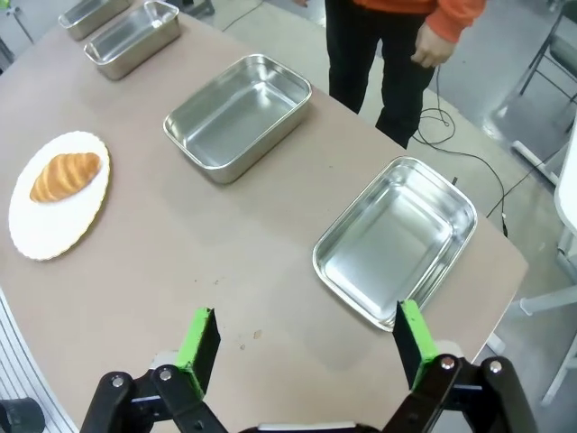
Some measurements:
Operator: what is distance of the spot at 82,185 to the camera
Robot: around 41.2 cm
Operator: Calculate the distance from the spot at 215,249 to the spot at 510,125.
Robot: around 188.7 cm
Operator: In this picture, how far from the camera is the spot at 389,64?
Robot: around 83.2 cm
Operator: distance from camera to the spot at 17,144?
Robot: around 47.4 cm
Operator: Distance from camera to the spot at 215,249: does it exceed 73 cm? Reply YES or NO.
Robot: NO
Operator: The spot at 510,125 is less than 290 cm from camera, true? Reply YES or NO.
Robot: YES
